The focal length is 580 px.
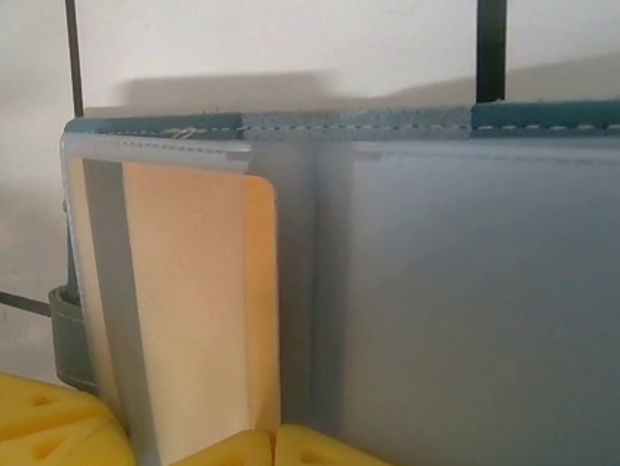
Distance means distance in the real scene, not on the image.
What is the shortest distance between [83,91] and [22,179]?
40 mm

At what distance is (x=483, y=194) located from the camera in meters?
0.07

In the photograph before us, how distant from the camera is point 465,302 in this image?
0.224ft

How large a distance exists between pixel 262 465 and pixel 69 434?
53 millimetres

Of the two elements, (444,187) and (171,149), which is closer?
(444,187)

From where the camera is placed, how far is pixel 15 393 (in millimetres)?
120

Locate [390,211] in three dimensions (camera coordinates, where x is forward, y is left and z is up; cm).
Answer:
(7.3, -1.0, 0.3)

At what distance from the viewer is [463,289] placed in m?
0.07

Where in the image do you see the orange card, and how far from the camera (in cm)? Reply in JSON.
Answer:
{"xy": [197, 300], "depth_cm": 9.3}

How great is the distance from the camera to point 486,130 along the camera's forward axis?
0.261ft

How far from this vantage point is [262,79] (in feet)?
0.34

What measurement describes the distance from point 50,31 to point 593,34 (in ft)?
0.40

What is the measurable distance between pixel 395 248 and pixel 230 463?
3.7 cm

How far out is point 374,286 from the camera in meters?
0.08

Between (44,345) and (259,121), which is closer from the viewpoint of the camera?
(259,121)

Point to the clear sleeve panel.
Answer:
(524, 331)

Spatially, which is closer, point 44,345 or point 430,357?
point 430,357

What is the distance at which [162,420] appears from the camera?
107 millimetres

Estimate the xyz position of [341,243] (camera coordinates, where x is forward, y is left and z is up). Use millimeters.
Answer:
(78, -4, -2)
